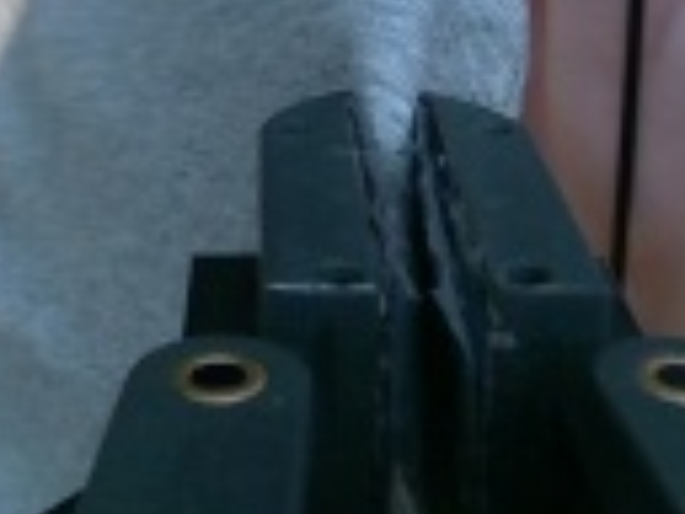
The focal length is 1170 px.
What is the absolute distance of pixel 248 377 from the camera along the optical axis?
0.236 ft

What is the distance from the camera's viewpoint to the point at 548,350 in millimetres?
77

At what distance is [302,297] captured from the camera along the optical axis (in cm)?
7.8

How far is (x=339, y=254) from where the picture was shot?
8.1 centimetres

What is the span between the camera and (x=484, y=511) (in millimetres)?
80

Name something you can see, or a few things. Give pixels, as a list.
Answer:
- grey hat (227, 40)

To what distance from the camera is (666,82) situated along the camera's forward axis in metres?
0.203

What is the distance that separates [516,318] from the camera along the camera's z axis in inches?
3.00

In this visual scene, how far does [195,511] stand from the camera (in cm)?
6.0
